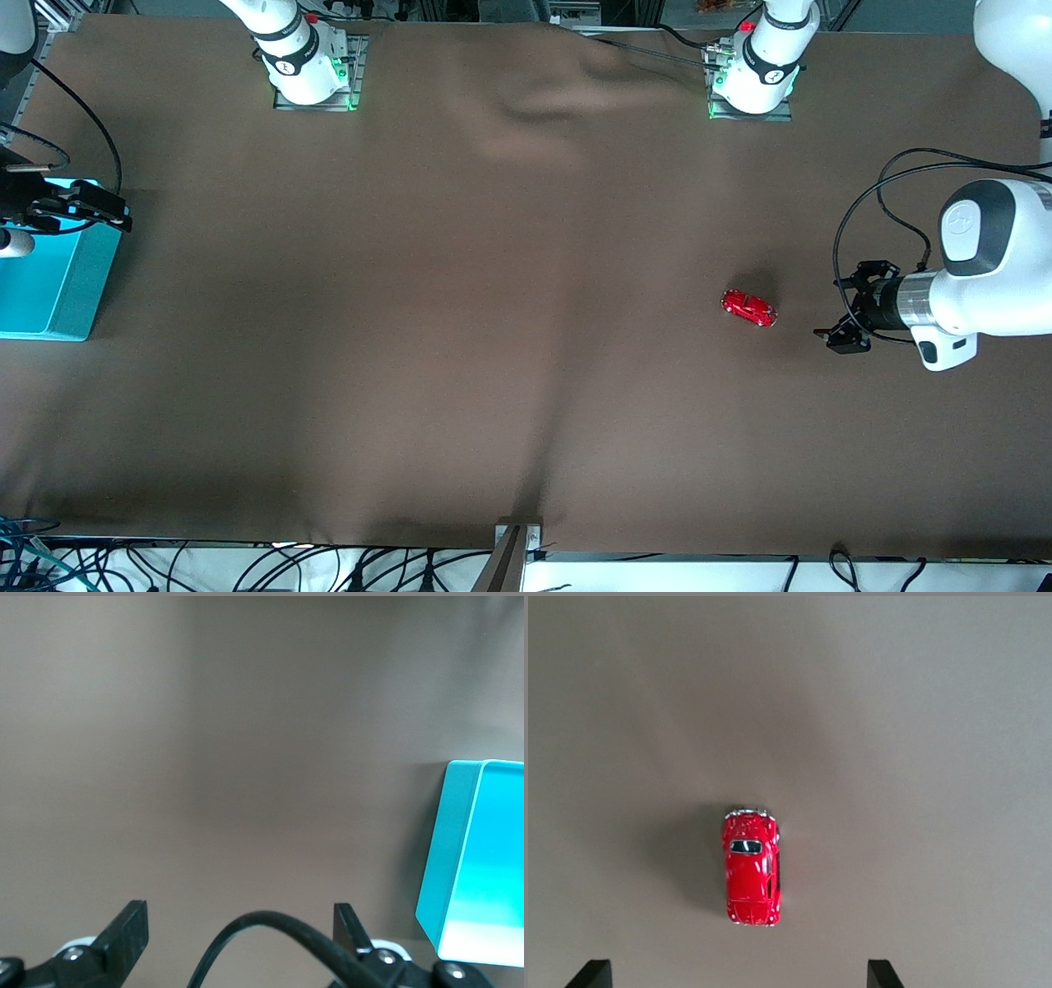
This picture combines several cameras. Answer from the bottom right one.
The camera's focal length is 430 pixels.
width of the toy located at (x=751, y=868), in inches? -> Just about 1.8 inches.
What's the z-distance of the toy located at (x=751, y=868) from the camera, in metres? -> Looks like 0.342 metres.
